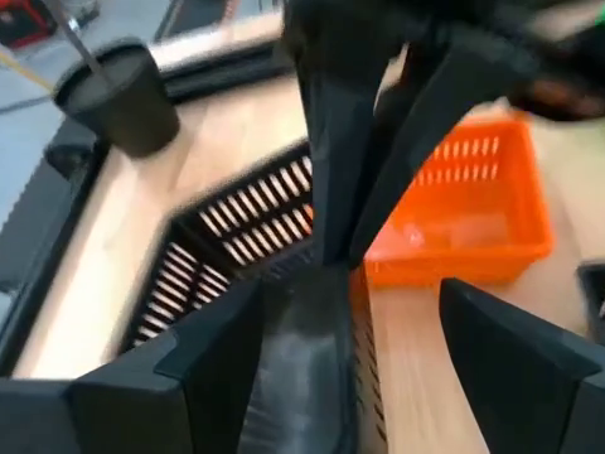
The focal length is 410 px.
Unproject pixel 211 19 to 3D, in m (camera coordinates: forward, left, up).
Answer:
(2.846, 0.631, 1.437)

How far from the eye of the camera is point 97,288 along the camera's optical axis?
0.410 m

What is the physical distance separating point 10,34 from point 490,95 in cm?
437.4

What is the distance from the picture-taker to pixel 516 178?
0.922 feet

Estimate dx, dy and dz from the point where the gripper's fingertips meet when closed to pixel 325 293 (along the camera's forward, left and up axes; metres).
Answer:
(0.029, 0.006, -0.002)

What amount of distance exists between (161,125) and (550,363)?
49.4 centimetres

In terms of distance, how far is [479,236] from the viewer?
0.306 meters

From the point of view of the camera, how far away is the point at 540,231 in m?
0.238

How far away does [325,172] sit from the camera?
0.130m

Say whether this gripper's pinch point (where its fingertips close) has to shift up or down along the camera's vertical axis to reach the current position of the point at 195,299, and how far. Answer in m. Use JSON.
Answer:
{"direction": "down", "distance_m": 0.022}

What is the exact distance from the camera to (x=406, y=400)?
0.261m

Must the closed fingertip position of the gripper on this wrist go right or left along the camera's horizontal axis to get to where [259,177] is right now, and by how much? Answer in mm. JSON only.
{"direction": "left", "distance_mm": 38}

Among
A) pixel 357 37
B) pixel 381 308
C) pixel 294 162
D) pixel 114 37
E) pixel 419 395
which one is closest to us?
pixel 357 37

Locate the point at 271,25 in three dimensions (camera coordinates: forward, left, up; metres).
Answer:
(0.594, 0.044, 0.292)

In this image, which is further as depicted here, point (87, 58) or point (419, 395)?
point (87, 58)

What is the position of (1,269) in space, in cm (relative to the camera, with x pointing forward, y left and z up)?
(185.7, 134.7, -18.9)

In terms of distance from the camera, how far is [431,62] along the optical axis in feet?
0.393

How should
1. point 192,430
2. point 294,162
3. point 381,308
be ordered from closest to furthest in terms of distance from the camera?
point 192,430
point 294,162
point 381,308

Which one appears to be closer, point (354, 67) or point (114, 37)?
point (354, 67)

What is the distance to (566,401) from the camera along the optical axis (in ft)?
0.194

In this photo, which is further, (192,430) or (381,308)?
(381,308)

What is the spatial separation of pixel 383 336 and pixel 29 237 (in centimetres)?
212.8

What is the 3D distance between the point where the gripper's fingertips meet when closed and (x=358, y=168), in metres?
0.044

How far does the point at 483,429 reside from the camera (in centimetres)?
8.4

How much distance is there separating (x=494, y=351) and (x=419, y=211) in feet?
0.878

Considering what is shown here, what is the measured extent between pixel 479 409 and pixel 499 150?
262mm

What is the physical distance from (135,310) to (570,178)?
321 mm
